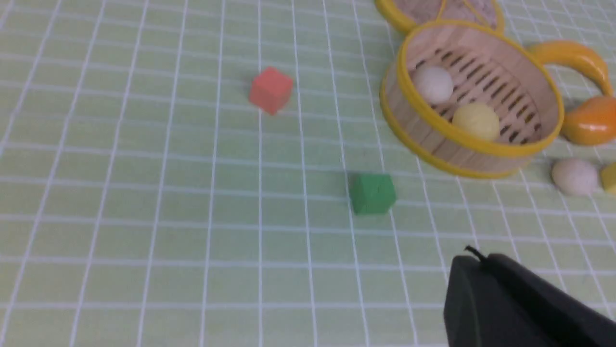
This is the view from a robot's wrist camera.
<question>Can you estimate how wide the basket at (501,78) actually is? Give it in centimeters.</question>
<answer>20.7 cm</answer>
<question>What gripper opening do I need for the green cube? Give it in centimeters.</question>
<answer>4.9 cm</answer>
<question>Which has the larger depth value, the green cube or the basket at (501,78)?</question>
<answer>the basket</answer>
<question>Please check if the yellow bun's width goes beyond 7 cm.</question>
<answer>nope</answer>
